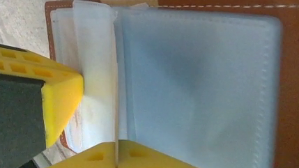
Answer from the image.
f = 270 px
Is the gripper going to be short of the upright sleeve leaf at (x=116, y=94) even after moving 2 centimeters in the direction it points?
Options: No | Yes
Yes
